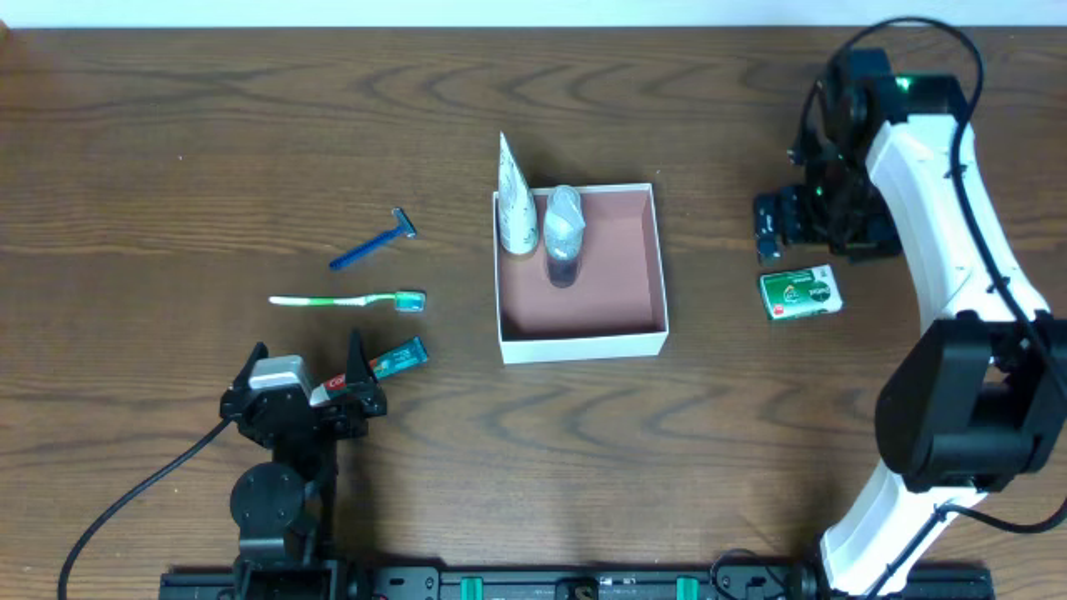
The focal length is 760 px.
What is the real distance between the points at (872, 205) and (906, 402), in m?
0.25
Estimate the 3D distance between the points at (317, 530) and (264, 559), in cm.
5.7
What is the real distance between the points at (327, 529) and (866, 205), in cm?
55.8
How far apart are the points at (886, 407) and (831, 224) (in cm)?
24.3
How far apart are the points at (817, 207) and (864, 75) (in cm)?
12.4
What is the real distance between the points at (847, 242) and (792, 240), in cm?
5.4
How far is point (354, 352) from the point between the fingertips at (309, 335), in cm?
6.4
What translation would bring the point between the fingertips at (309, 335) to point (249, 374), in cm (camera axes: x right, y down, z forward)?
-4.5, 3.4, -4.0
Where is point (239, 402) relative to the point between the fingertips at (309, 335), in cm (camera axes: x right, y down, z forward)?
-4.6, 5.8, -6.3
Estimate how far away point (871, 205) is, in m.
0.69
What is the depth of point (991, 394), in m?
0.50
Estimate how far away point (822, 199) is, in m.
0.71
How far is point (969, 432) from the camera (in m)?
0.49
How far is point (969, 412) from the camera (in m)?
0.47
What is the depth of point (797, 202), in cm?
75.6
